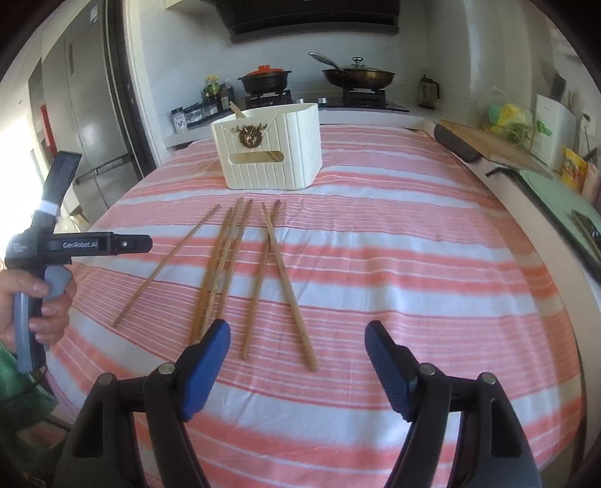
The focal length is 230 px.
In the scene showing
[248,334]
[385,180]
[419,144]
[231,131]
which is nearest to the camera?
[248,334]

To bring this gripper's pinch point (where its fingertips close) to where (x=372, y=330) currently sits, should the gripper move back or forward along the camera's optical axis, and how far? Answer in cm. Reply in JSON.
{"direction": "back", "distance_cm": 2.5}

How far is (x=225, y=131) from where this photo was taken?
1.011 feet

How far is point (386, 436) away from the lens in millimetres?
109

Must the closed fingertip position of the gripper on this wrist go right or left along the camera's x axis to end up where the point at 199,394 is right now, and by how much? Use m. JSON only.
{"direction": "left", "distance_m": 0.037}

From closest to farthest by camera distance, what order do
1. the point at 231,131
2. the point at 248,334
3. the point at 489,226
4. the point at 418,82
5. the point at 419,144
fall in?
1. the point at 248,334
2. the point at 489,226
3. the point at 231,131
4. the point at 419,144
5. the point at 418,82

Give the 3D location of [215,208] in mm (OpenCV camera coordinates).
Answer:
(-125, -78, 334)

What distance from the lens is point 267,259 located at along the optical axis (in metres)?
0.247

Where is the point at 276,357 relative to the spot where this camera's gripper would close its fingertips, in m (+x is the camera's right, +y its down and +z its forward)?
(-0.016, 0.039, 0.037)

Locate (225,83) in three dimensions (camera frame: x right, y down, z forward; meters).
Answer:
(-0.405, -0.998, 0.983)

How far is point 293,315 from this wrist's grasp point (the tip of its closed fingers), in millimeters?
66

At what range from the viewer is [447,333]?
0.158 metres

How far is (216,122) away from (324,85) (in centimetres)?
104.4

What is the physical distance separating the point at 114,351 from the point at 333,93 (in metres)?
1.383

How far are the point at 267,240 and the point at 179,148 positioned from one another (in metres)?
0.865

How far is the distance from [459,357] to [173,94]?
1261 mm

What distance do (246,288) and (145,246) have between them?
0.375 feet

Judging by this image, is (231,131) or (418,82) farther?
(418,82)

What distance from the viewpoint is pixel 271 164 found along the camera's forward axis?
1.087 feet

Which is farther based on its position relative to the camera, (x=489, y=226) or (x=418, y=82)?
(x=418, y=82)

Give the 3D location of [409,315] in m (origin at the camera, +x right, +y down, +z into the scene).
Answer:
(0.097, 0.048, 0.177)

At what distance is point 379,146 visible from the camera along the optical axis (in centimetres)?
48.3

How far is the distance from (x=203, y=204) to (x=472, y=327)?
0.403 metres

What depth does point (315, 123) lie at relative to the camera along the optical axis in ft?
1.097

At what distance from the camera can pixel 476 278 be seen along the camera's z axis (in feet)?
0.625

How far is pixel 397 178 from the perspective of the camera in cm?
35.5

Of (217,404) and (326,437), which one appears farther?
(217,404)
